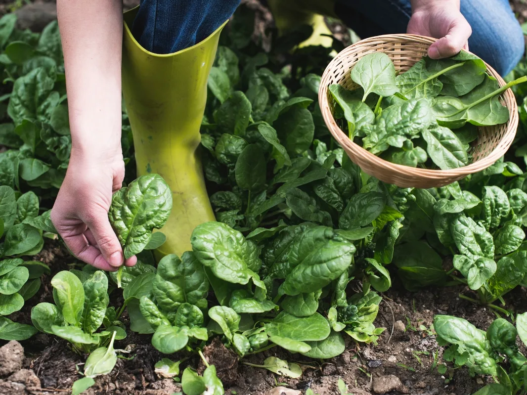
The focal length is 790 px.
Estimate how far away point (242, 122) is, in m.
1.19
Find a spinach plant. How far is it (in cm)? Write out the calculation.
Location: (79, 311)
Edge pixels: (52, 285), (122, 338)
Size in pixels = √((122 - 52)² + (338 - 285)²) = 88 px
Real size ≈ 10.8 cm
Distance from the camera = focal length × real size / size in pixels = 790 × 10.8 / 88 = 97.0 cm
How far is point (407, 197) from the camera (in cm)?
108.3
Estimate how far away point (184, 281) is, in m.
0.98
